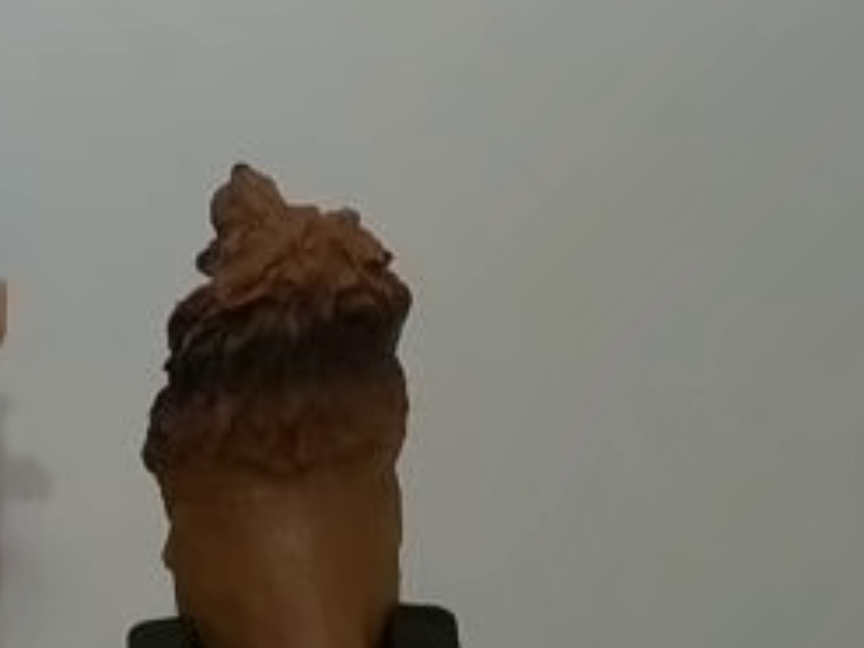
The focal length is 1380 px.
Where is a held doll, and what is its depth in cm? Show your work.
Location: (288, 551)
Opposite edges: (167, 550), (397, 556)
Apparent span = √((397 - 167)² + (556 - 550)²) = 230 px
Real span ≈ 2.8 cm
Depth = focal length × real span / apparent span = 1380 × 2.8 / 230 = 16.8 cm
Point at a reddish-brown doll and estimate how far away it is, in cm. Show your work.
Location: (278, 478)
Opposite edges: (166, 549), (400, 557)
Apparent span = √((400 - 166)² + (557 - 549)²) = 234 px
Real span ≈ 2.8 cm
Depth = focal length × real span / apparent span = 1380 × 2.8 / 234 = 16.5 cm
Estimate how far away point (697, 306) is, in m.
0.286
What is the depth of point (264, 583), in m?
0.161
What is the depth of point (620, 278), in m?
0.290
